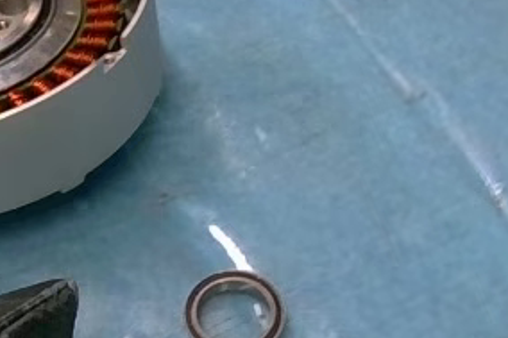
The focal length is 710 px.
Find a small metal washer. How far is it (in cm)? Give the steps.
Pixel: (231, 281)
Opposite edges: (185, 318), (285, 318)
Span in pixels = 285 - 185 = 100 px
Actual span ≈ 2.0 cm
Distance from the camera = focal length × actual span / span in pixels = 710 × 2.0 / 100 = 14.2 cm
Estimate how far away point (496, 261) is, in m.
0.151
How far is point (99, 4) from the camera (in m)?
0.167
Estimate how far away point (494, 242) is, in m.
0.155
